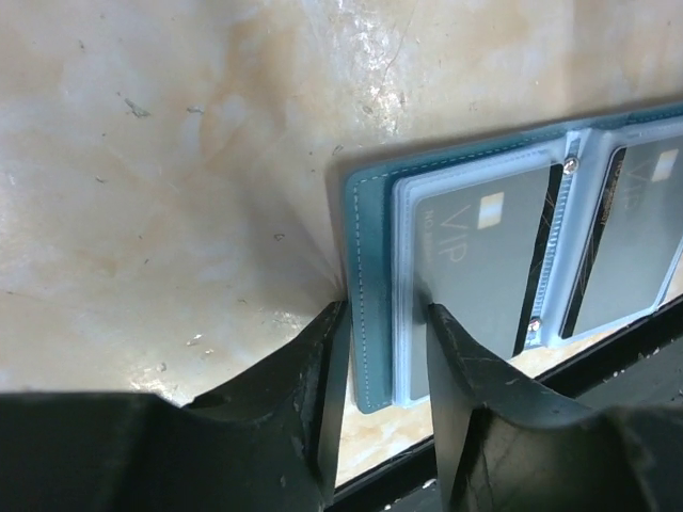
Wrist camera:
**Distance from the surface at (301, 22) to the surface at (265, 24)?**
approx 0.008 m

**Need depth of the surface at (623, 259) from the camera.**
Roughly 0.173 m from the viewpoint.

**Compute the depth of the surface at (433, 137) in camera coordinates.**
Estimated at 0.129 m.

